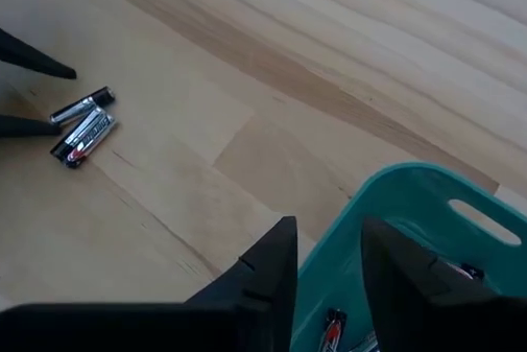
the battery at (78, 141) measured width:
2 cm
